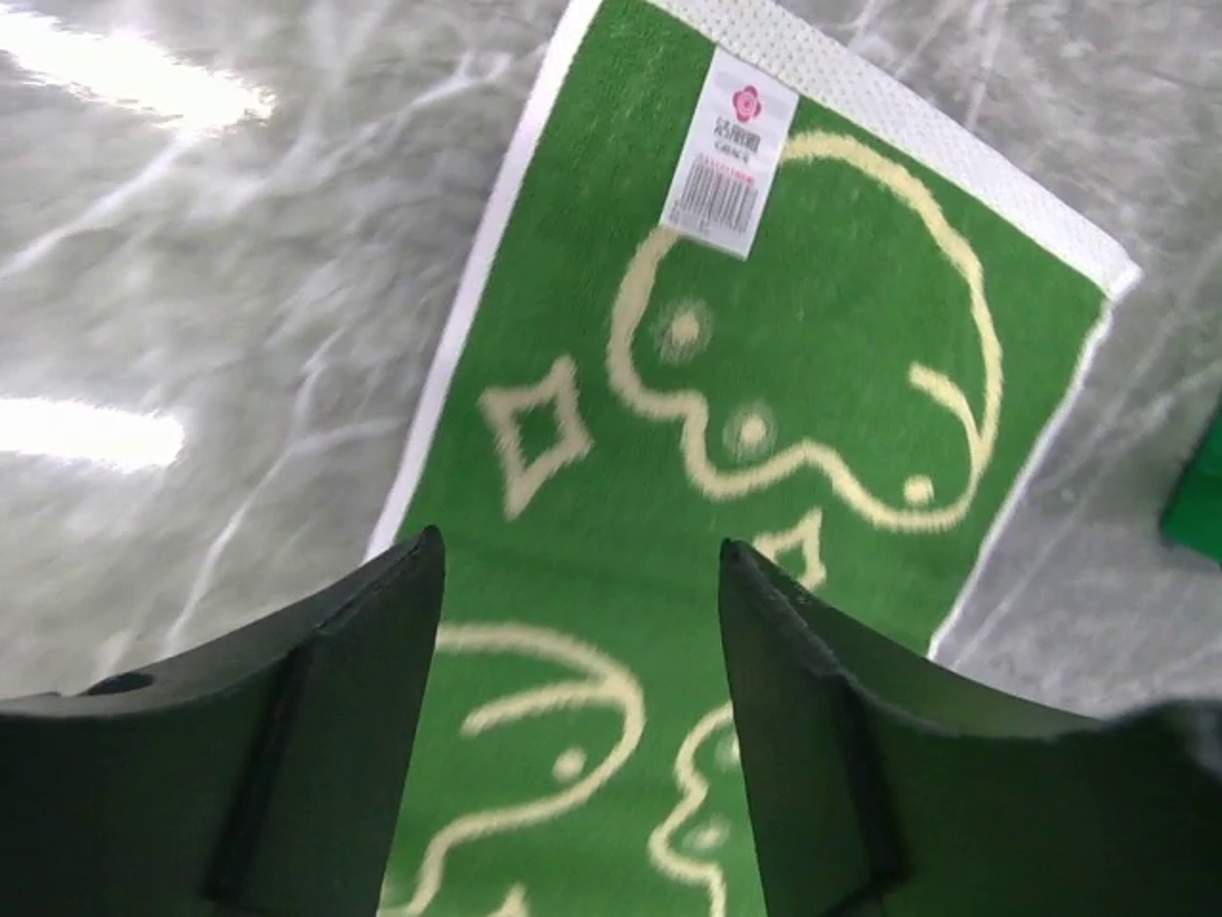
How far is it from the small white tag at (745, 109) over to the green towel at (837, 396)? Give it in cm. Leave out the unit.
9.9
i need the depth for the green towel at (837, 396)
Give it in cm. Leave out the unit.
25.9
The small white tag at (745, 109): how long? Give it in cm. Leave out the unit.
4.9
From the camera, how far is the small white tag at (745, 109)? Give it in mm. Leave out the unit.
212
